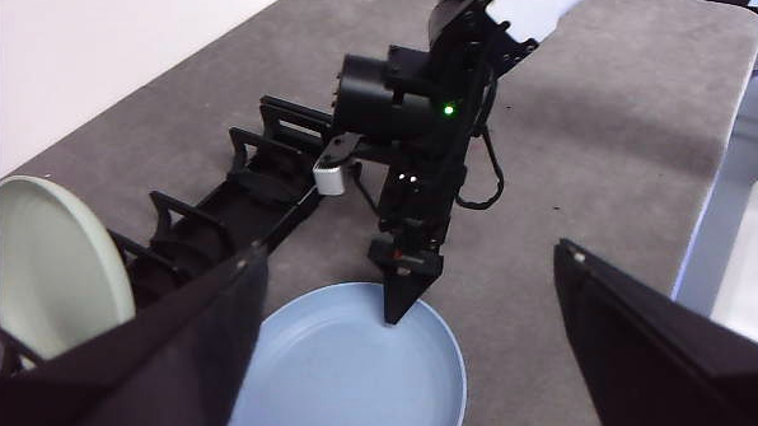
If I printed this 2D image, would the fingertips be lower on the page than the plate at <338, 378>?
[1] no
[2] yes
1
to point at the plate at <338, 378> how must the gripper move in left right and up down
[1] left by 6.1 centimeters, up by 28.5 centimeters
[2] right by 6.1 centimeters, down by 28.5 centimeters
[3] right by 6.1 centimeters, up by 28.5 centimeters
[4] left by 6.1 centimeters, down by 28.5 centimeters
4
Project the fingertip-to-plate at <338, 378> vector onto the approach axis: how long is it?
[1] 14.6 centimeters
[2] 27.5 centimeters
2
